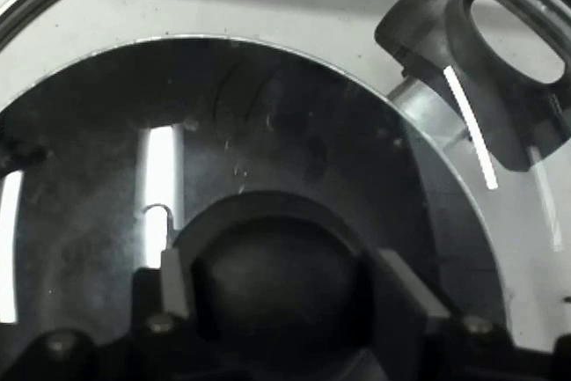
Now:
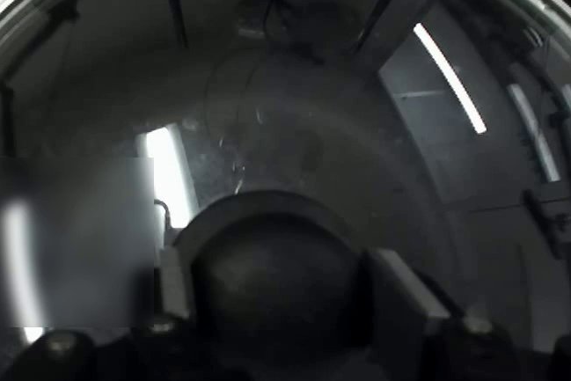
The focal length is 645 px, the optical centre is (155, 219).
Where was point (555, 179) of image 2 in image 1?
hidden
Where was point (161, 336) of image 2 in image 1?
on the gripper
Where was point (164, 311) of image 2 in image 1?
on the gripper
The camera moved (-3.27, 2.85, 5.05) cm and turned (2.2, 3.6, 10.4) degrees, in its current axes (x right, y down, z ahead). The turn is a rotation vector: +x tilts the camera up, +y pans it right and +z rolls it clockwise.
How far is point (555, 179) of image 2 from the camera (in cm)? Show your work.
In image 1: hidden, so can't triangulate
Depth by eye ~ 20.1 cm
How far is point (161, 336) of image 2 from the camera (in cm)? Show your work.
In image 1: it moves with the camera, so can't triangulate
Depth by eye ~ 12.2 cm
